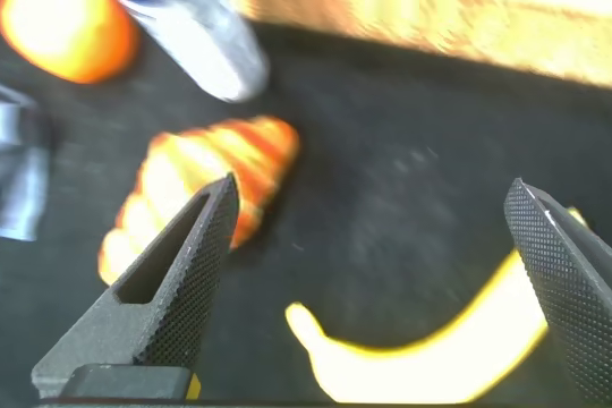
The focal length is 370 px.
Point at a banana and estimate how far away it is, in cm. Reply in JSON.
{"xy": [441, 370], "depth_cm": 19.7}
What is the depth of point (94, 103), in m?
0.287
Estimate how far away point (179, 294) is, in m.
0.083
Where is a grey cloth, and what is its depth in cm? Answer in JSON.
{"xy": [15, 128], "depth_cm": 26.2}
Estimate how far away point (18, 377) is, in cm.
25.3
